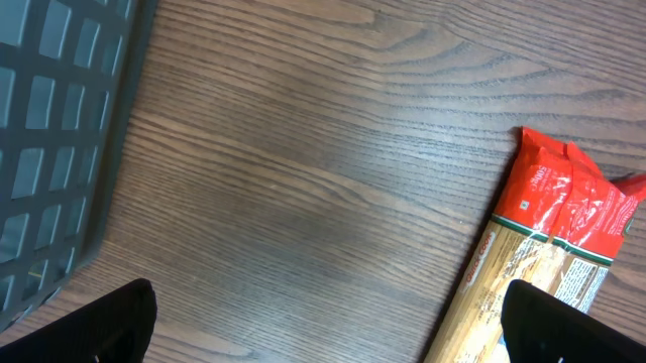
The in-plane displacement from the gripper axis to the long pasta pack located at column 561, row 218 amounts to 6.3 in to the right and 1.8 in down.
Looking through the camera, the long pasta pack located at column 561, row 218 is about 8.5 in away.
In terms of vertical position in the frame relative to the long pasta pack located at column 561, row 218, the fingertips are further down.
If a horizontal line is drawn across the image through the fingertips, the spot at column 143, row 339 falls below it.
